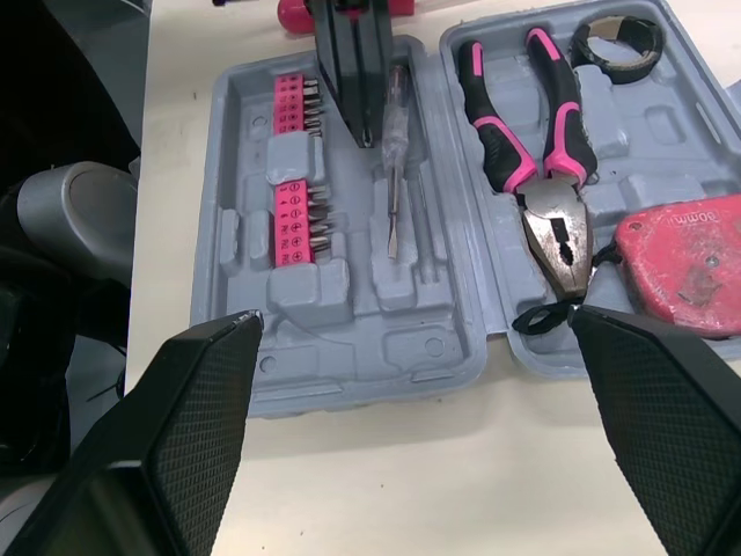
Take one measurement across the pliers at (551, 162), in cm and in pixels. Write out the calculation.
Physical size ≈ 4.8 cm
Edges: (488, 178), (593, 152)
Size in pixels = sqrt((593 - 488)^2 + (178 - 152)^2) = 108 px
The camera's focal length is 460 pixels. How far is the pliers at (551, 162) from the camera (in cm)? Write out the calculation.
Distance from the camera = focal length * physical size / size in pixels = 460 * 4.8 / 108 = 20.4 cm
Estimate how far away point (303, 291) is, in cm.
19.3
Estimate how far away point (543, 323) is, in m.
0.176
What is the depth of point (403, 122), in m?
0.228
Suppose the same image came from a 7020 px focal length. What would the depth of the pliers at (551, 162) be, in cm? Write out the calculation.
Distance from the camera = focal length * physical size / size in pixels = 7020 * 4.8 / 108 = 312.0 cm
